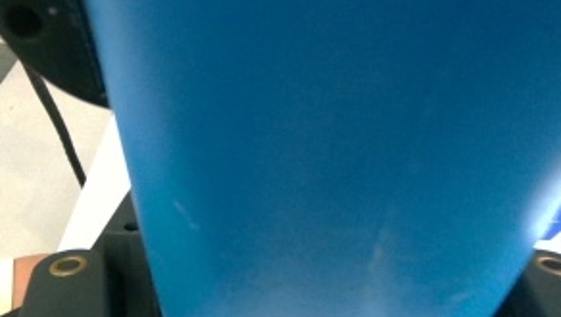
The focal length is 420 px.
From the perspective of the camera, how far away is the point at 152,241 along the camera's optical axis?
0.192 feet

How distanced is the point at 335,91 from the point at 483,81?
0.013 metres

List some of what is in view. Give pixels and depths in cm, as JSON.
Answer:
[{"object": "blue bottle", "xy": [356, 129], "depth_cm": 4.0}]

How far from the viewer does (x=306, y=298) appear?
56 mm

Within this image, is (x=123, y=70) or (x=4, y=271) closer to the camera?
(x=123, y=70)

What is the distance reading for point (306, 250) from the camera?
50mm

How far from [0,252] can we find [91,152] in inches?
9.97

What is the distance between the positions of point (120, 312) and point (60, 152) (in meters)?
0.888

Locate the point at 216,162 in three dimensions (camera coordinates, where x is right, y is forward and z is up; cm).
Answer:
(-0.7, 4.4, 0.0)

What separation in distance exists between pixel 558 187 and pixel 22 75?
116.9 cm

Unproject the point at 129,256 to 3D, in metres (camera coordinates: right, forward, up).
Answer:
(-0.029, 0.077, -0.019)

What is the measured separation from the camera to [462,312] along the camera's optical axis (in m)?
0.064

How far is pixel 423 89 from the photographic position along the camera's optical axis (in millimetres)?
38

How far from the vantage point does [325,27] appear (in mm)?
35

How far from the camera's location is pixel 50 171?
0.813 m

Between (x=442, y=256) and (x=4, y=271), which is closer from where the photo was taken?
(x=442, y=256)

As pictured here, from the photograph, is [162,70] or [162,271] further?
[162,271]

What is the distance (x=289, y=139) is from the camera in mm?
41
